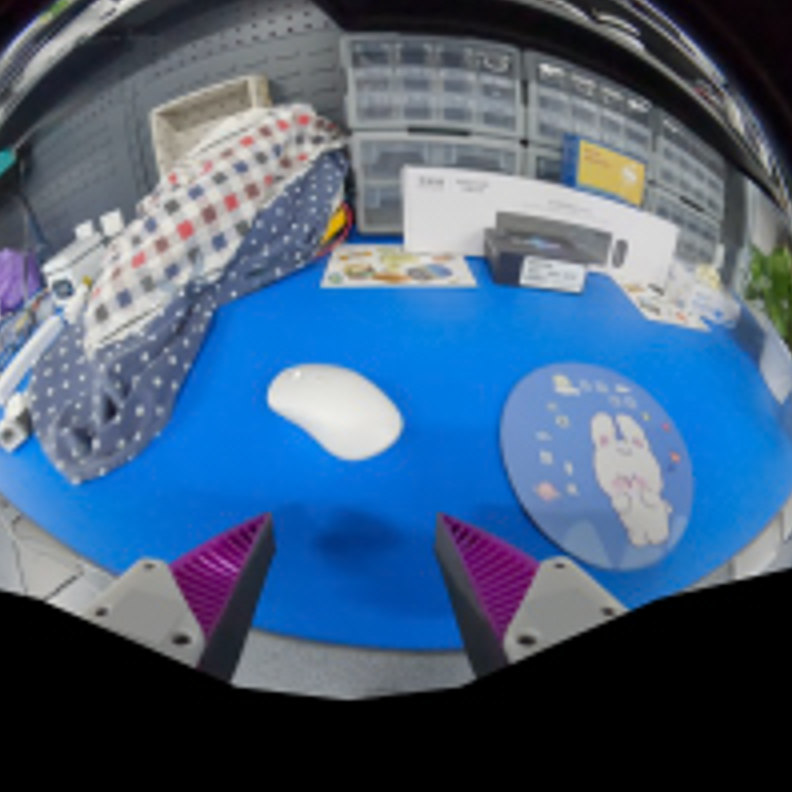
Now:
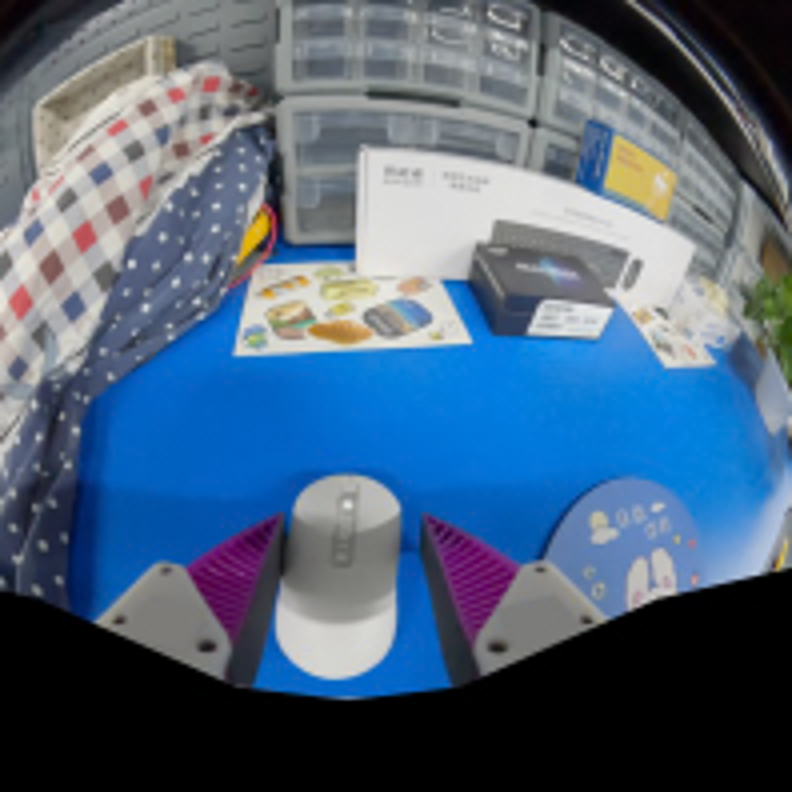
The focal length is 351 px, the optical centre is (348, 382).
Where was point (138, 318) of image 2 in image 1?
[259, 258]
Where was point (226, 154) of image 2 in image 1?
[317, 167]
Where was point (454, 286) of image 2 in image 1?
[472, 260]
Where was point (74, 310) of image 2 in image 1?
[219, 243]
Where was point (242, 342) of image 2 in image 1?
[325, 280]
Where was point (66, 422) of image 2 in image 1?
[199, 310]
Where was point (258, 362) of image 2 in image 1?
[334, 292]
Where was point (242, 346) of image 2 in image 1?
[325, 281]
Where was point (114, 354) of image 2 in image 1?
[240, 277]
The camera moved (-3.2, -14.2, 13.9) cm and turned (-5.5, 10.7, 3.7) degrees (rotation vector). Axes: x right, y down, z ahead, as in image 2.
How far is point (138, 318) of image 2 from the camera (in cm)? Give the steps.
Match in image 1: (259, 258)
Lens distortion: too large to triangulate
Depth ≈ 25.5 cm
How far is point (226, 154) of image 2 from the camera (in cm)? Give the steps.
Match in image 1: (317, 167)
Lens distortion: too large to triangulate
Depth ≈ 27.8 cm
